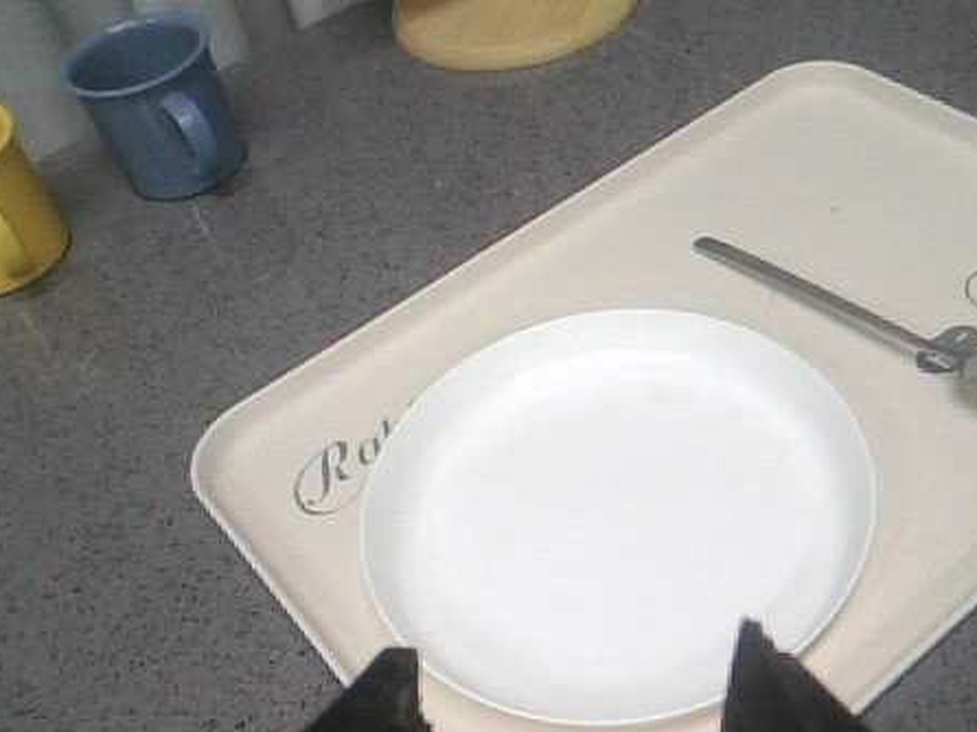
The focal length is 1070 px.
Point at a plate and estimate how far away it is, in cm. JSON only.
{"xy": [621, 483], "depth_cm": 40.6}
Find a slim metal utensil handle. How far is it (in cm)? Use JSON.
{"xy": [708, 246], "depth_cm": 48.6}
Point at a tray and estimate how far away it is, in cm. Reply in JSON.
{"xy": [831, 169], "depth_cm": 50.9}
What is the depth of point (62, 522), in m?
0.438
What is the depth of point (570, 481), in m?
0.410
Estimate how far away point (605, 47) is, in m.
0.610
